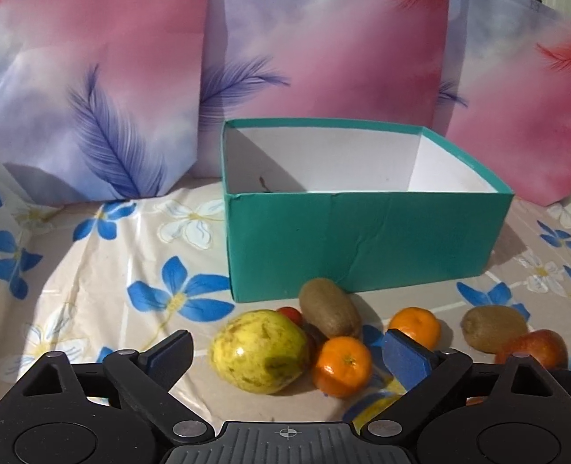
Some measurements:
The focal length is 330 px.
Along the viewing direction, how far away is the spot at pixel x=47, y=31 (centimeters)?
I'd estimate 28.8 centimeters.

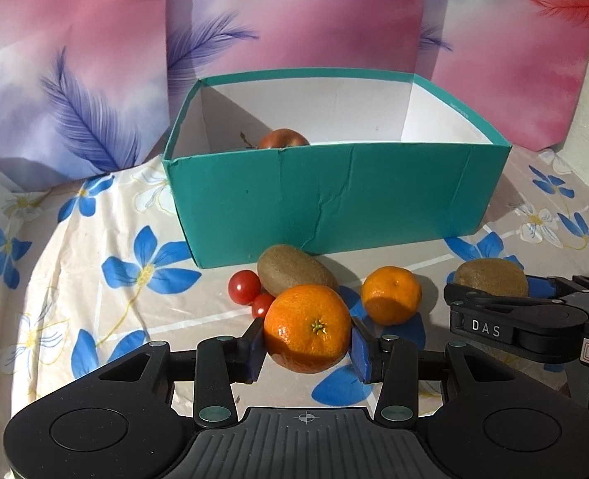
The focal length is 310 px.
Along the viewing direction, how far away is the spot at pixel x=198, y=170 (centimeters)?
I'd estimate 19.0 centimeters.

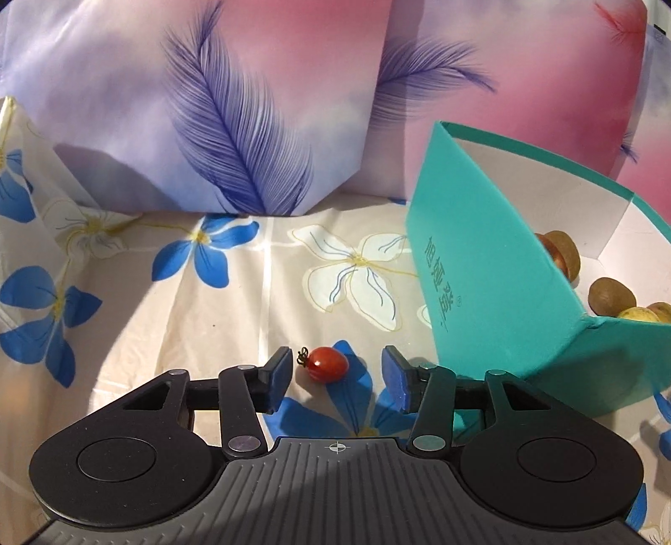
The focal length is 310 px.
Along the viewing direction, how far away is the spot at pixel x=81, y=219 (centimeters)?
I'd estimate 19.4 centimeters.

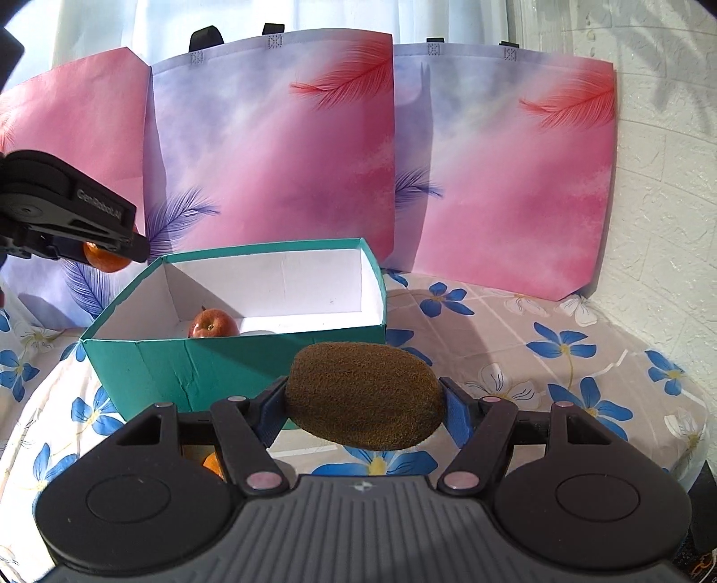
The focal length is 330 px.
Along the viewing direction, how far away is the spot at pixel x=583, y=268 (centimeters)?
I'd estimate 43.7 centimeters.

